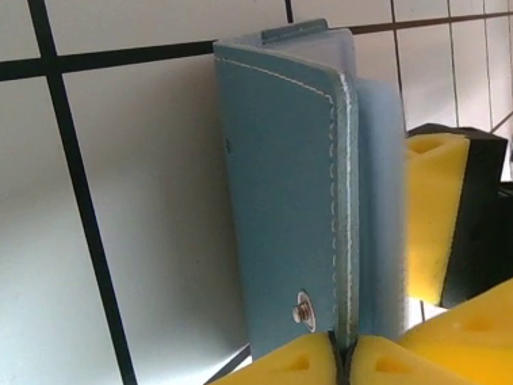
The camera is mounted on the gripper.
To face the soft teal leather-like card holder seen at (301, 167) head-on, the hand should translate 0.8 centimeters left and 2.6 centimeters up.
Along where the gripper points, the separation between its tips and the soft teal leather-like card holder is 2.5 centimeters.
